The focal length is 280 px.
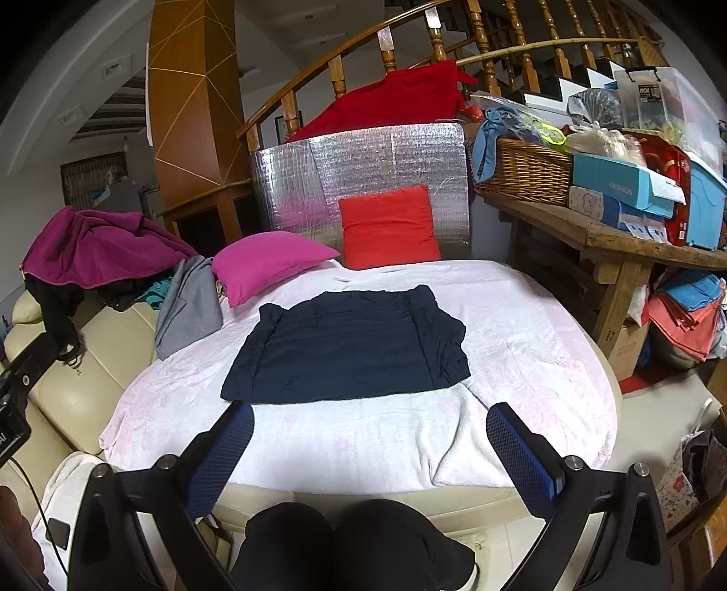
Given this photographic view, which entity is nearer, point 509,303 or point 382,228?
point 509,303

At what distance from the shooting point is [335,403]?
503 mm

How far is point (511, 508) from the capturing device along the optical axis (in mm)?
330

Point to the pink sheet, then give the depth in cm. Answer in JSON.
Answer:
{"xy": [523, 337], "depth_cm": 58.2}

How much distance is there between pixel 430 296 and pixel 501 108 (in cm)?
69.6

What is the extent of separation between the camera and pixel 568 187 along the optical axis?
2.256 feet

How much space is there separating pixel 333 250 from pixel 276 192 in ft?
1.854

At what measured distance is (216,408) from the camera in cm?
50.8

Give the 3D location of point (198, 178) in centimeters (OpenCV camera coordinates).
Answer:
(-76.3, -63.5, 96.8)

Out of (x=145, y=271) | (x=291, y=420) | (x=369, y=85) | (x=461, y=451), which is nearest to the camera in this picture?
(x=461, y=451)

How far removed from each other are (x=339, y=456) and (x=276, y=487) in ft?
0.403

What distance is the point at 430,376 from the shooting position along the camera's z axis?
48.5 cm

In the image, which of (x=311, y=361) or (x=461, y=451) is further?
(x=311, y=361)

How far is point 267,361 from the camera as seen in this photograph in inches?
21.14

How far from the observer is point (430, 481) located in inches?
14.26

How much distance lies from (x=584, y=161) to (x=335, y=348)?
90.7cm

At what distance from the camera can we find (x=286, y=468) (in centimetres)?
40.5

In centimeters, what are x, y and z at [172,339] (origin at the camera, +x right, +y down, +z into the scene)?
(-65.1, 6.5, 76.1)
